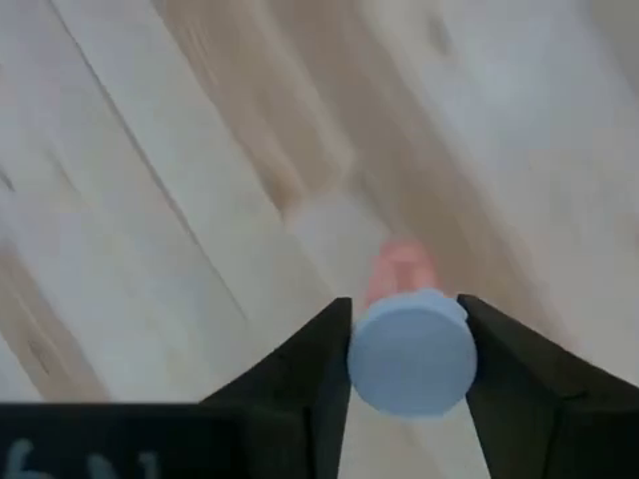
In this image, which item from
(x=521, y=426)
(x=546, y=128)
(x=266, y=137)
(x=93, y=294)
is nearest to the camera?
(x=521, y=426)

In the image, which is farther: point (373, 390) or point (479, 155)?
point (479, 155)

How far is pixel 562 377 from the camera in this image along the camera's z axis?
0.061 m

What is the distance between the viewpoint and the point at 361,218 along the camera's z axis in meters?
0.193

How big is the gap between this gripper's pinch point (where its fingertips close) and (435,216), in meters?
0.086

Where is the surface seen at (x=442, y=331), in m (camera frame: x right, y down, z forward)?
(0.024, 0.018, 0.082)

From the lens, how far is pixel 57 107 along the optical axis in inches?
8.91

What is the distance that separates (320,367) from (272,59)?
0.160 m

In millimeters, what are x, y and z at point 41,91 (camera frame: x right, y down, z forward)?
(-136, -73, 228)

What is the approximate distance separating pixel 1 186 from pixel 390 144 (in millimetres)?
205

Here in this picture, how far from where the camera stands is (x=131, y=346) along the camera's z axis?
23.5 centimetres

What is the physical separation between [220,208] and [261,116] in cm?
4.7

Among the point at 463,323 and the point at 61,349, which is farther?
the point at 61,349

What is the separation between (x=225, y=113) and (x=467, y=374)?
16.3 centimetres

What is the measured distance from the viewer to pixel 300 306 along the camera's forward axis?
0.206 m

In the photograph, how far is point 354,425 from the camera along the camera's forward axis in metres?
0.207

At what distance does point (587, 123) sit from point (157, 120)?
0.190 meters

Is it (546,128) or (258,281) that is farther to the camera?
(258,281)

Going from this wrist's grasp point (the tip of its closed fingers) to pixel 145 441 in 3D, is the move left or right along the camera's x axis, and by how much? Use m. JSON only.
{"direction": "left", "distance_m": 0.036}

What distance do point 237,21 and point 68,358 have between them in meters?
0.196

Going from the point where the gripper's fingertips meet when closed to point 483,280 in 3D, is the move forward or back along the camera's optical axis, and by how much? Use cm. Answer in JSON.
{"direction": "forward", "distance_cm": 7.4}

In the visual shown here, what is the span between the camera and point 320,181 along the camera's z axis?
195mm

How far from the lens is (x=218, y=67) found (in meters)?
0.201

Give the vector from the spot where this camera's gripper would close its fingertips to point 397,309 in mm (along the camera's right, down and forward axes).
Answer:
(-7, -5, -24)

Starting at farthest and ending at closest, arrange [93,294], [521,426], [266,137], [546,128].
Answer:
[93,294], [266,137], [546,128], [521,426]

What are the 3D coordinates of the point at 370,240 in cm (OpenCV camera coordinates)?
(2.3, 0.0, 19.3)

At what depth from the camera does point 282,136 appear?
19.7cm
